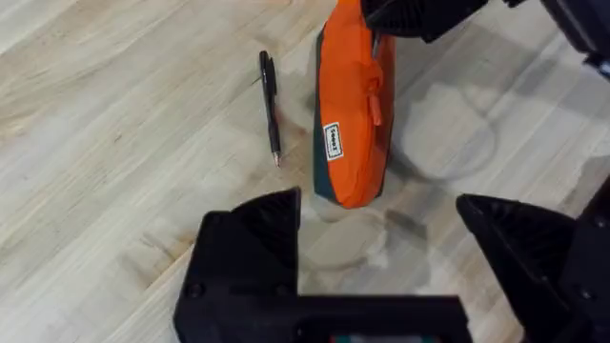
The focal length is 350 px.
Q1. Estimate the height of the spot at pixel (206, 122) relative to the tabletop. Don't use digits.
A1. Zero centimetres.

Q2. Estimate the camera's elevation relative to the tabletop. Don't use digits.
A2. Thirty-eight centimetres.

